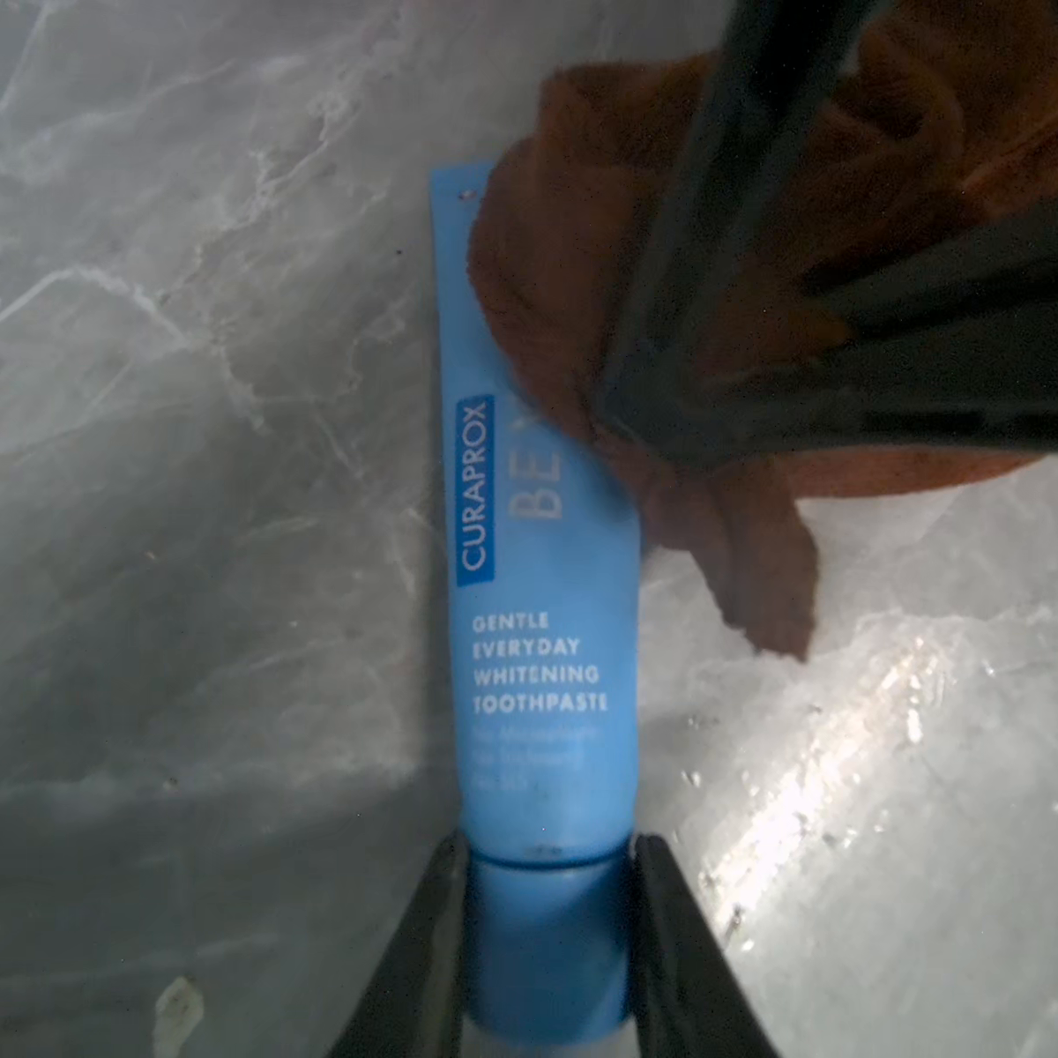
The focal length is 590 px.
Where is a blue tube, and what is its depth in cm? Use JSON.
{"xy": [540, 519], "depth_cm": 9.7}
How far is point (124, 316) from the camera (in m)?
0.127
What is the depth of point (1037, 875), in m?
0.110
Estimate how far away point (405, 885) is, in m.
0.109
